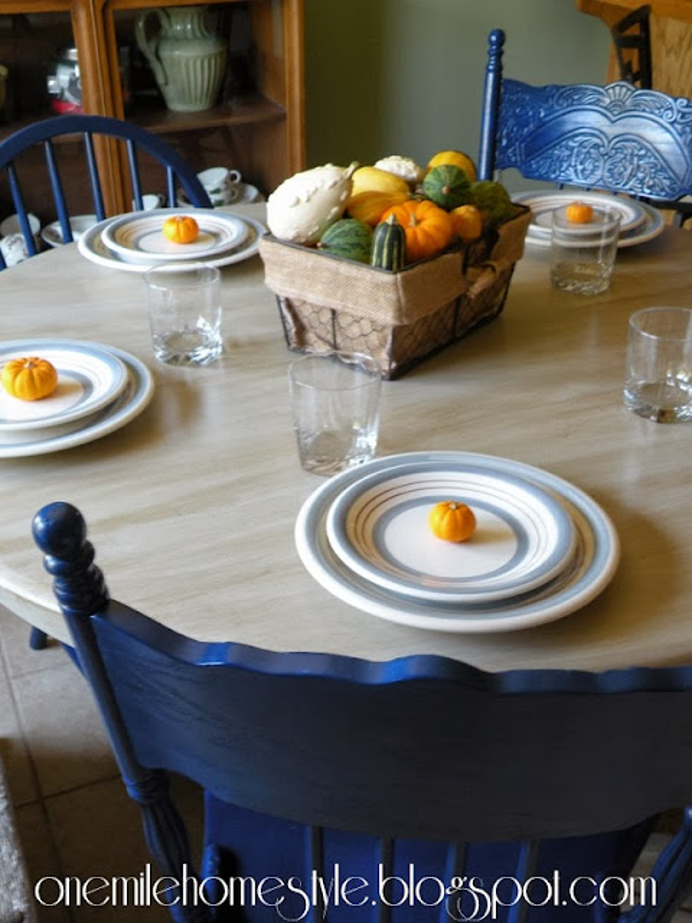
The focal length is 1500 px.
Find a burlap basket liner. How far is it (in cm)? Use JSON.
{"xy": [384, 284], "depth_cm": 150.5}
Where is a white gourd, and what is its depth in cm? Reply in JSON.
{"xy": [309, 202], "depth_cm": 153.8}
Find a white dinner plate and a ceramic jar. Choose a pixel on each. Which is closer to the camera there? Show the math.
White dinner plate: at (463, 616), depth ≈ 123.4 cm
Ceramic jar: at (183, 55), depth ≈ 287.4 cm
Depths: 123.4 < 287.4
Closer to the camera: white dinner plate
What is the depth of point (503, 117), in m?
2.282
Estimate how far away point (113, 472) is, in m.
1.436
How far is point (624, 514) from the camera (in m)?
1.372
